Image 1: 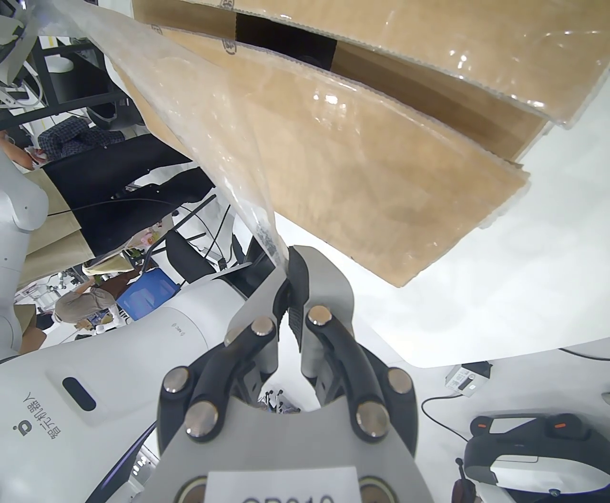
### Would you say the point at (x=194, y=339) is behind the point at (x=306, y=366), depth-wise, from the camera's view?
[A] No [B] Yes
B

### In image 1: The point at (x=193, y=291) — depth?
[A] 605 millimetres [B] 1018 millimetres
A

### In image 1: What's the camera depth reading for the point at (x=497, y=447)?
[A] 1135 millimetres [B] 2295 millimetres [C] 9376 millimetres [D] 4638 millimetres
A

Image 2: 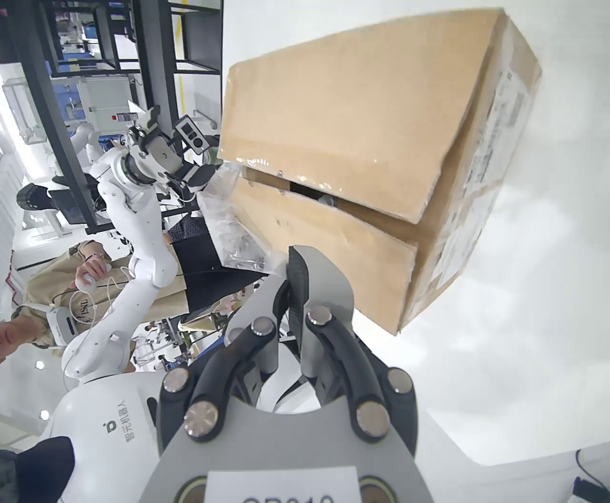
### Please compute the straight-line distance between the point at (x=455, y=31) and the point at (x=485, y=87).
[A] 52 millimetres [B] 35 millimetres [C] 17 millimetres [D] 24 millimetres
B

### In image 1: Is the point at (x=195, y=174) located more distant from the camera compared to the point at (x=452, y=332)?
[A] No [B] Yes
B

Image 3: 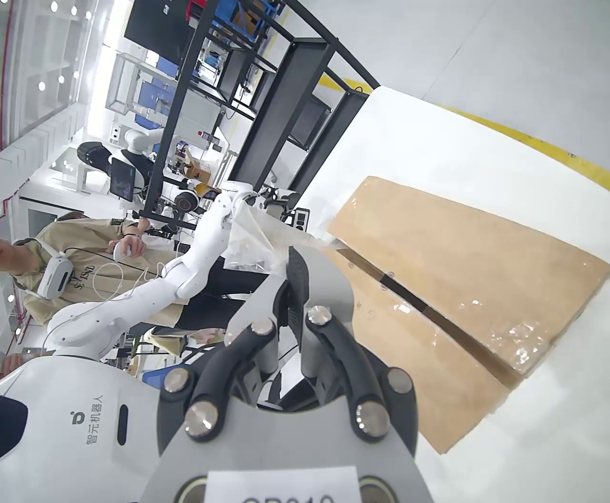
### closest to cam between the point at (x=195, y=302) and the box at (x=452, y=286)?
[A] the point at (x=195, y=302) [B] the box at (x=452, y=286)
B

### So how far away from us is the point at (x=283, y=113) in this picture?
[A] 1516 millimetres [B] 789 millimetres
B

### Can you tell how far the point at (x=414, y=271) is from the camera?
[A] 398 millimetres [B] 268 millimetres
B

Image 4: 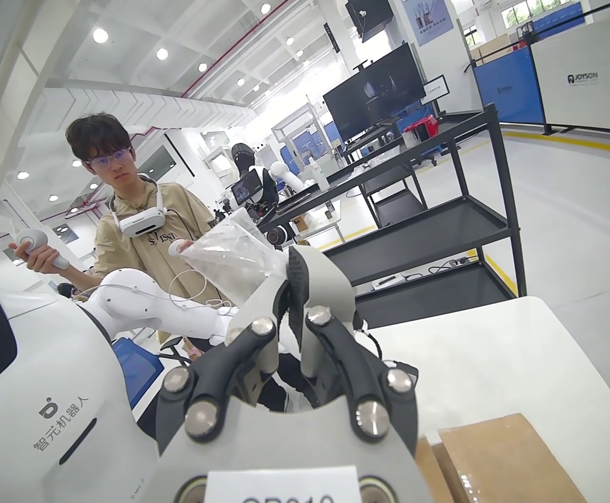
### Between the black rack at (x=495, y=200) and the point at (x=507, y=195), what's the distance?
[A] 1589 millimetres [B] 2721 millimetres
A

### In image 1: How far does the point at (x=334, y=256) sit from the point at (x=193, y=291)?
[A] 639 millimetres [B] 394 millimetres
B

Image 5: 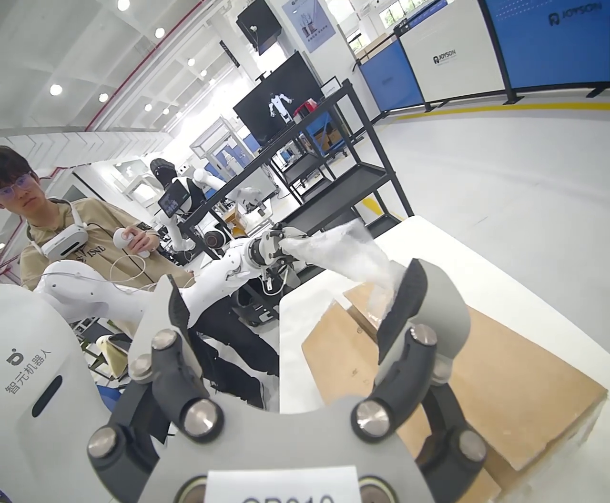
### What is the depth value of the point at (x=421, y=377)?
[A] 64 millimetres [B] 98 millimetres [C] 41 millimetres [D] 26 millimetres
A

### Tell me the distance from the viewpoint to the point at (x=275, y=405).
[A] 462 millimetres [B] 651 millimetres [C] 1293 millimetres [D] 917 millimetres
C

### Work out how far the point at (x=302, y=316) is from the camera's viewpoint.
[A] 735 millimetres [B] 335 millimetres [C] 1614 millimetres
A

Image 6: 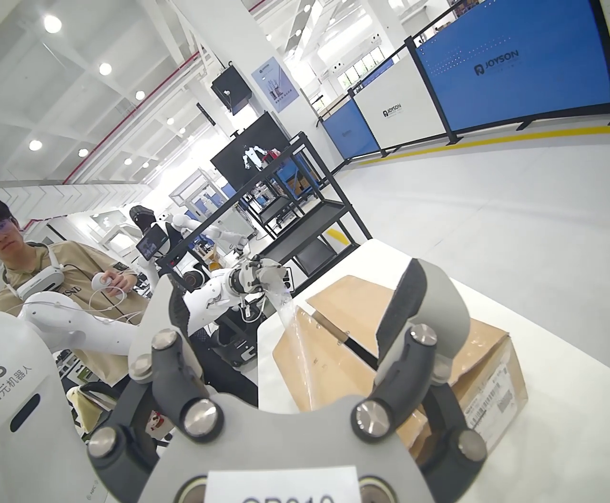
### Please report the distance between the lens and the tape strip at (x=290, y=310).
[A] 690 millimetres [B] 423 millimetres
B

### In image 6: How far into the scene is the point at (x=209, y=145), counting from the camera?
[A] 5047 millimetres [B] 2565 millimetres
A

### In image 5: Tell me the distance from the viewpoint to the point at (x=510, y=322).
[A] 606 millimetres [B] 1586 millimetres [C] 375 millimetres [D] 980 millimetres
C

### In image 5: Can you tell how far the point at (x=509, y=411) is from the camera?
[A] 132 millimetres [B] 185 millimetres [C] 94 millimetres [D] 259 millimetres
B

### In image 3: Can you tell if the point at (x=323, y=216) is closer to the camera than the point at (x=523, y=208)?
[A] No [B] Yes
A

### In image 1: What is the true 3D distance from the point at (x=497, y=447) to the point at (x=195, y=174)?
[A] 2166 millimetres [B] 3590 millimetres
A

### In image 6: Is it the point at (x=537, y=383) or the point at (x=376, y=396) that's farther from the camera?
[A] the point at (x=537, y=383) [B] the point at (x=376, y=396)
A

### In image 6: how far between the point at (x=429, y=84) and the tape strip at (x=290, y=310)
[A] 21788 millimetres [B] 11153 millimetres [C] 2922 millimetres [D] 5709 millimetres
C

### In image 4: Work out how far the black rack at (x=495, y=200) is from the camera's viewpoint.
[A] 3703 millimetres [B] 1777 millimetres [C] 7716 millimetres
B

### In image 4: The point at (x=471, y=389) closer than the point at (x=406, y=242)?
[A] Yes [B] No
A

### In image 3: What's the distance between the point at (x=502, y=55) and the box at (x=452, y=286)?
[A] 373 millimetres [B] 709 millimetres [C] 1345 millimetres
C

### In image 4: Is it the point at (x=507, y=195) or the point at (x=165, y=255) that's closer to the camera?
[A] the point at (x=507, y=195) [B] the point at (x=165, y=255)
A

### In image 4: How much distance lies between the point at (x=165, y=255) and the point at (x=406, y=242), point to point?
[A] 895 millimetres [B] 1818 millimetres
A

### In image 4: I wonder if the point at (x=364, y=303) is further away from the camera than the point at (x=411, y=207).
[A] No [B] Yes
A

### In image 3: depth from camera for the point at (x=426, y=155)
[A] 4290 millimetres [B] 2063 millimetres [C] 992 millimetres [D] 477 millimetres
D

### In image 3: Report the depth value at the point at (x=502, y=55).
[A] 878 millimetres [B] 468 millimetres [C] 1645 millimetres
A

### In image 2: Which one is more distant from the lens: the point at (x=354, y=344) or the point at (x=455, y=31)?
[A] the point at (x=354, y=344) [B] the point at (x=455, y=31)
B

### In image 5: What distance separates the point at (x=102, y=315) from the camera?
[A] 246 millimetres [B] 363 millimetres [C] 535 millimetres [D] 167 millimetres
C

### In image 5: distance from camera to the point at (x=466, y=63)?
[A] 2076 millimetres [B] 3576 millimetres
A

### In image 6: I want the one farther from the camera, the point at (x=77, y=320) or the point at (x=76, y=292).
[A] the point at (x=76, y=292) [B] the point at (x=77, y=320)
A

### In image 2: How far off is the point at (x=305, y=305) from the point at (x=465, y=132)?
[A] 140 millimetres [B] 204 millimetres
A

